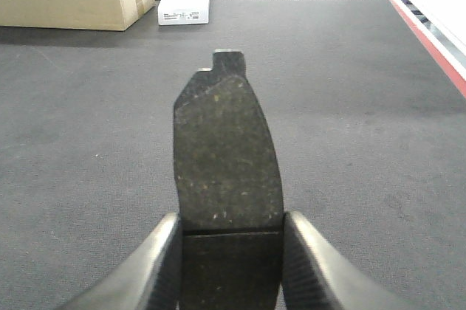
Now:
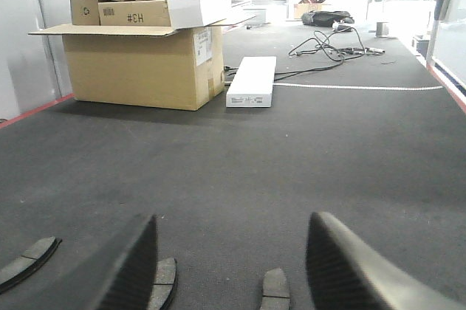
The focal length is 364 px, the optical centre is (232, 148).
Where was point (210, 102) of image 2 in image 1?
[139, 20]
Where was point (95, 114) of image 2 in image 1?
[3, 40]
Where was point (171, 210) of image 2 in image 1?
[106, 146]
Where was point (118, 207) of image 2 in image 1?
[43, 148]
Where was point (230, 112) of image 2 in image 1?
[164, 31]
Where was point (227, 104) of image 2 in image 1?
[160, 21]
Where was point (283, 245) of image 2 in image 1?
hidden
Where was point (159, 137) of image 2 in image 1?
[83, 64]
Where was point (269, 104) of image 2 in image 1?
[206, 20]
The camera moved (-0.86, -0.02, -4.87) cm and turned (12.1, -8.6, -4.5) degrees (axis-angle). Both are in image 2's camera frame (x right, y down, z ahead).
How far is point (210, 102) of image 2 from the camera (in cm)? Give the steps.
In image 1: (139, 20)
Lens distortion: small
With the camera's turn undone = (139, 20) rotated by (-12.1, 8.6, 4.5) degrees = (205, 99)
Disparity in x = 205 − 210 = -5 px, too small to triangulate
Depth ≈ 120.0 cm
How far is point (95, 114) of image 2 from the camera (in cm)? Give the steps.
In image 1: (3, 40)
Lens distortion: small
With the camera's turn undone = (3, 40) rotated by (-12.1, 8.6, 4.5) degrees = (86, 111)
Disparity in x = 86 − 95 = -9 px, too small to triangulate
Depth ≈ 113.7 cm
